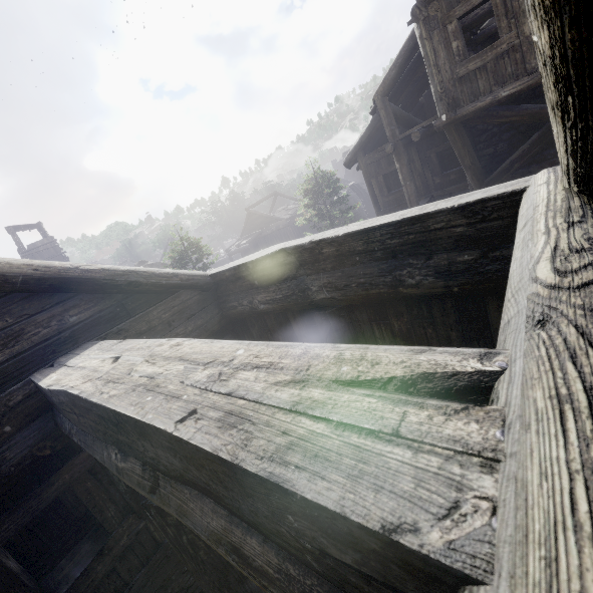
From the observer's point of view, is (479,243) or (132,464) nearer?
(132,464)

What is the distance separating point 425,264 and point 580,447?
2.45 meters

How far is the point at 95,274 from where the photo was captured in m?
3.72

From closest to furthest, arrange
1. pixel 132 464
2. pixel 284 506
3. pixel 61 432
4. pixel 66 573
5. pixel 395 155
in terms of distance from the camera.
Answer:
pixel 284 506 → pixel 132 464 → pixel 61 432 → pixel 66 573 → pixel 395 155

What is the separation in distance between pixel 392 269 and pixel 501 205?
0.99 metres

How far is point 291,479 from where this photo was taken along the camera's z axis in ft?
2.62

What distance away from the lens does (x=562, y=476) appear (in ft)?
1.81

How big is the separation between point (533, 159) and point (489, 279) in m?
10.1

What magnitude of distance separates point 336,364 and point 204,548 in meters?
1.98

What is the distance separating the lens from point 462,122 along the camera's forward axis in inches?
357

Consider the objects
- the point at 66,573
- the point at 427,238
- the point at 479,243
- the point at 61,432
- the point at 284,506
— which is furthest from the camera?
the point at 66,573

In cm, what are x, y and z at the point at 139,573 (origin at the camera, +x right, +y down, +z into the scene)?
(-199, 352, 401)

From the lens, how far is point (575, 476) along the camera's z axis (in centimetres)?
55

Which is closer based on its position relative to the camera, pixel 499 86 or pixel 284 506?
pixel 284 506

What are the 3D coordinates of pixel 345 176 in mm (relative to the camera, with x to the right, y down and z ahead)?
(7812, -19315, 51942)

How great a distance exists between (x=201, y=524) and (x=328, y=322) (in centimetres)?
273

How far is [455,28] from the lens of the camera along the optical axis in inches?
315

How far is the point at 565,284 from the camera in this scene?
3.31 ft

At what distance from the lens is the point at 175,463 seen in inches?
54.9

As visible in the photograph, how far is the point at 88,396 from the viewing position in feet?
5.81

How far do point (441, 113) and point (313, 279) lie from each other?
7.97 meters

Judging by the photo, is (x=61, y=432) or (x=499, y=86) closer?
(x=61, y=432)

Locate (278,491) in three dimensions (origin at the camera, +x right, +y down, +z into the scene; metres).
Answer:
(-0.05, 0.50, 0.82)
